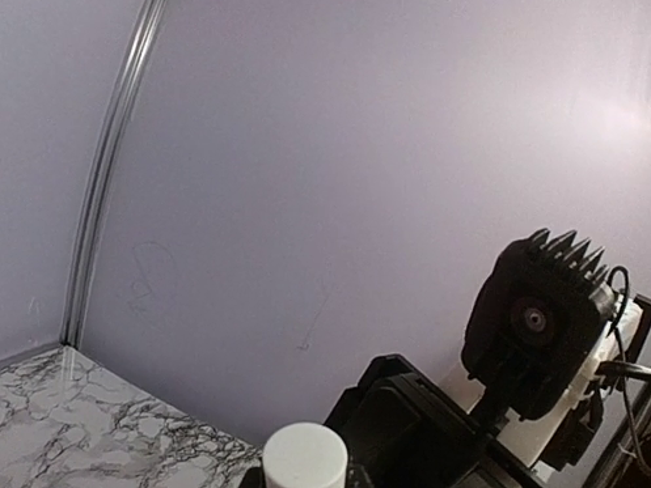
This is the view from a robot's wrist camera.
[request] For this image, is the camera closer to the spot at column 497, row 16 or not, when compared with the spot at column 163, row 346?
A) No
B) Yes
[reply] B)
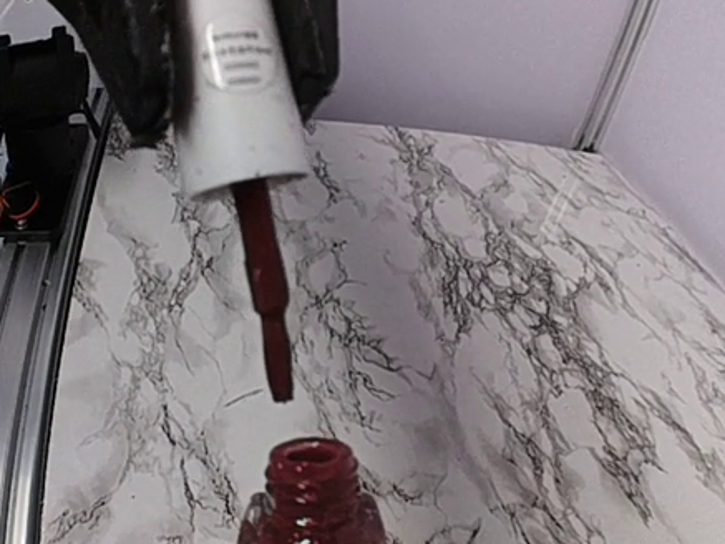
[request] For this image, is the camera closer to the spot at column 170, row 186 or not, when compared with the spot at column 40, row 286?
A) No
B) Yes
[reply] A)
